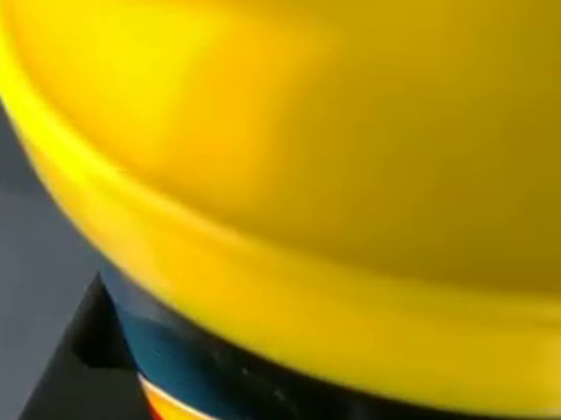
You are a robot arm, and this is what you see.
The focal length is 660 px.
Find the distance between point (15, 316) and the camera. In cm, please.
27.3 centimeters.
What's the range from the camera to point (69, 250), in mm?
293 millimeters.
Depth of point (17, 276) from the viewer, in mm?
283 millimeters.
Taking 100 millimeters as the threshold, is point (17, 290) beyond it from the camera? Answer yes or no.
Yes.
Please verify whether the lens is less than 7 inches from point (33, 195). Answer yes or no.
No.
